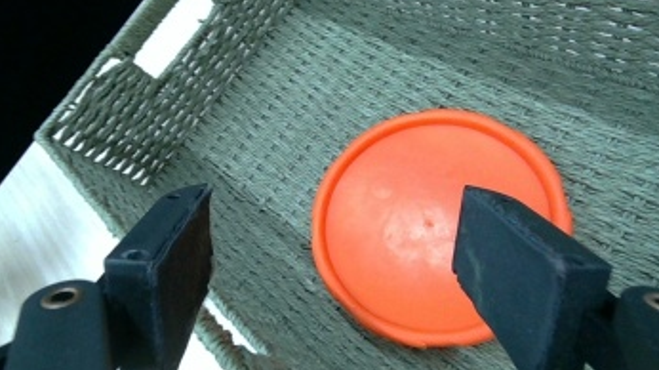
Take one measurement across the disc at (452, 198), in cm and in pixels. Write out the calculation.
Real span ≈ 14.5 cm
Opposite edges: (358, 319), (507, 128)
Apparent span = sqrt((507 - 358)^2 + (319 - 128)^2) = 242 px
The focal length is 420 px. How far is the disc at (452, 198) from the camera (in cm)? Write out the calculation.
Distance = focal length * real span / apparent span = 420 * 14.5 / 242 = 25.2 cm
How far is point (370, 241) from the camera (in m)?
0.263
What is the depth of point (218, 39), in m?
0.357
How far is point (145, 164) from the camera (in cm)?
37.1
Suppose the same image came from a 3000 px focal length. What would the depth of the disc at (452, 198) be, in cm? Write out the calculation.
Distance = focal length * real span / apparent span = 3000 * 14.5 / 242 = 179.8 cm
